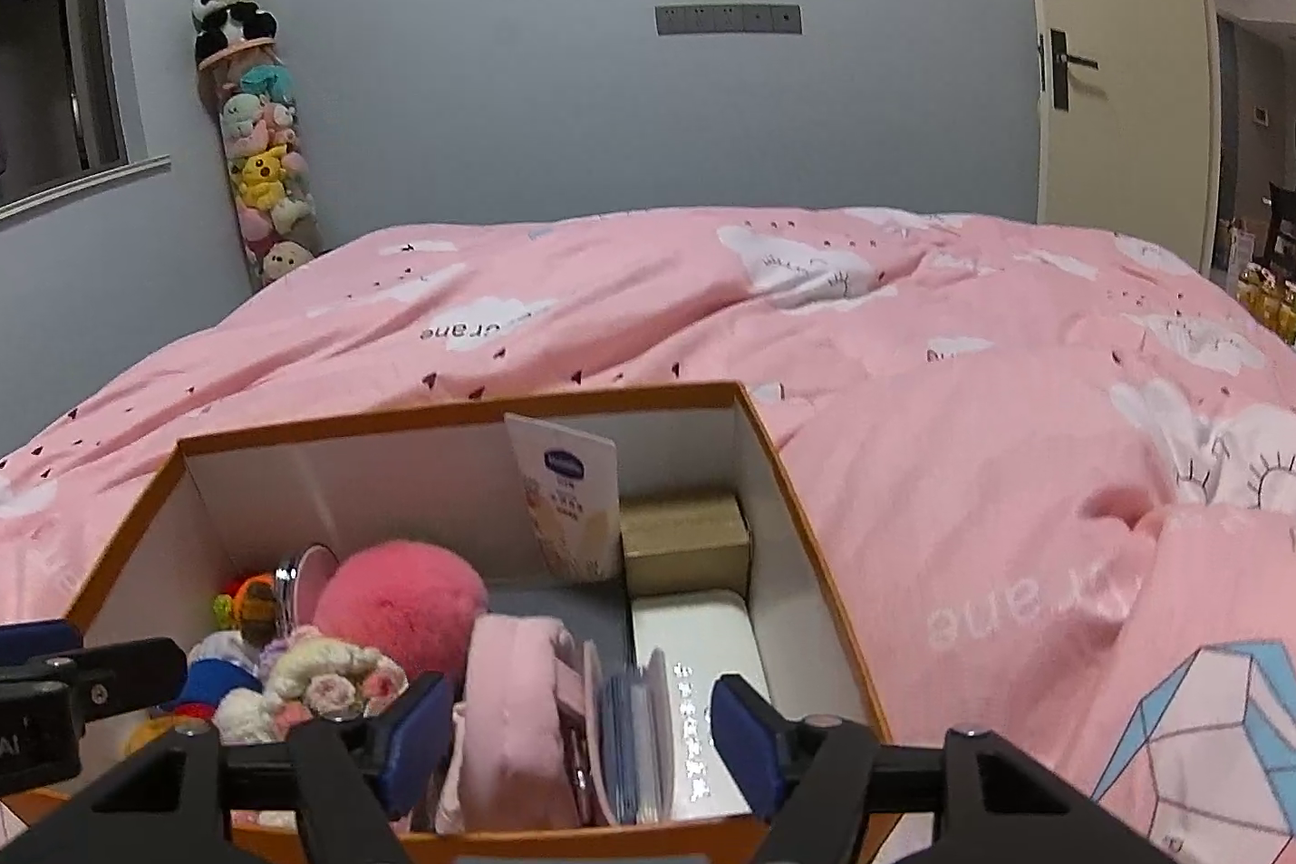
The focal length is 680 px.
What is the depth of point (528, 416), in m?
0.32
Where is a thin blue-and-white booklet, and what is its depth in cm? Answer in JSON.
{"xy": [637, 750], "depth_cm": 18.9}
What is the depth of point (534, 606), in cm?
32.8
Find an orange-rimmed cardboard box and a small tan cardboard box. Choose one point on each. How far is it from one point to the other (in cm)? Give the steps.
Orange-rimmed cardboard box: at (815, 551), depth ≈ 22.0 cm
Small tan cardboard box: at (684, 529), depth ≈ 32.0 cm
Difference in the image plane ≈ 3.1 cm
Depth difference = 32.0 − 22.0 = 10.0 cm
Total distance = √(difference in the image plane² + depth difference²) = √(3.1² + 10.0²) = 10.5 cm
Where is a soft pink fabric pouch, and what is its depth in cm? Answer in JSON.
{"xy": [517, 713], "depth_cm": 17.6}
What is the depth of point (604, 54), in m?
1.66
